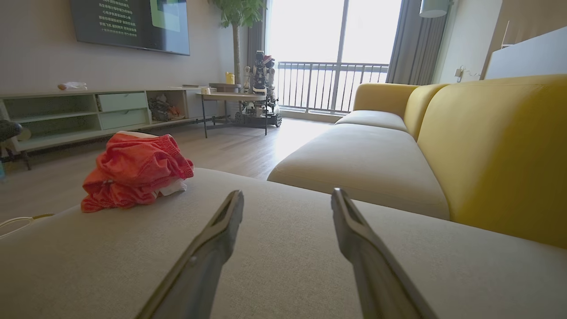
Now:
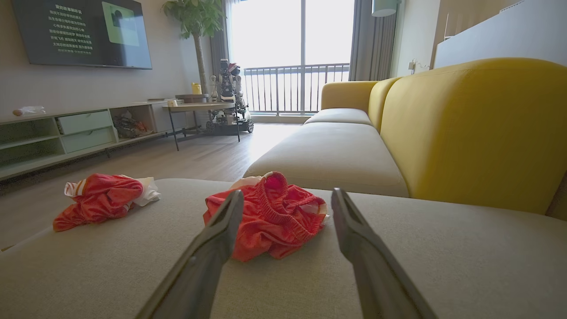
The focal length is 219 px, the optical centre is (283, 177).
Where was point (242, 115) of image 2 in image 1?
[271, 108]
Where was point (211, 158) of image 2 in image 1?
[237, 149]
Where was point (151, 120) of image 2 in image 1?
[184, 106]
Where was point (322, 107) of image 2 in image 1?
[355, 108]
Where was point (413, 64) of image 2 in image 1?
[460, 70]
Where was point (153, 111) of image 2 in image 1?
[186, 97]
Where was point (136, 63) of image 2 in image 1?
[175, 48]
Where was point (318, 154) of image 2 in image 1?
[351, 159]
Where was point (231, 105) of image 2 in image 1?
[261, 98]
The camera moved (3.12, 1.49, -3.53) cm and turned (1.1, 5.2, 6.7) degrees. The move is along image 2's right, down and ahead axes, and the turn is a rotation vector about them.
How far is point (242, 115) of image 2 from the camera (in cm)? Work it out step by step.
Match in image 1: (271, 108)
Lens distortion: small
Without the rotation = (271, 108) rotated by (-1.1, -5.2, -6.7) degrees = (243, 115)
Disparity in x = 243 − 242 = 1 px, too small to triangulate
Depth ≈ 327.6 cm
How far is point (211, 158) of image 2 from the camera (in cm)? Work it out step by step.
Match in image 1: (237, 149)
Lens distortion: small
Without the rotation = (237, 149) rotated by (-1.1, -5.2, -6.7) degrees = (213, 159)
Disparity in x = 213 − 211 = 2 px, too small to triangulate
Depth ≈ 212.3 cm
